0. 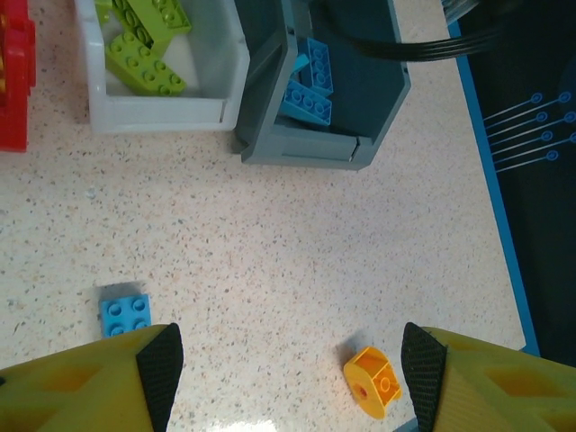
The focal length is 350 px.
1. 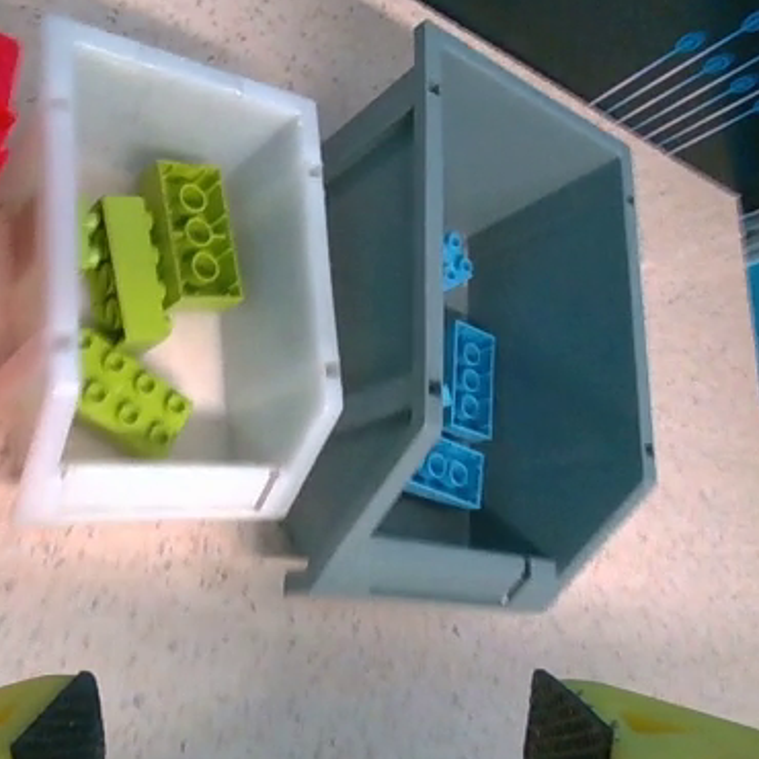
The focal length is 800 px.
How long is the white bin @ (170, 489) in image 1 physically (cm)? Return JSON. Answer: {"result_cm": 18.3}
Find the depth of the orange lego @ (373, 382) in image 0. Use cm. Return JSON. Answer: {"result_cm": 34.6}
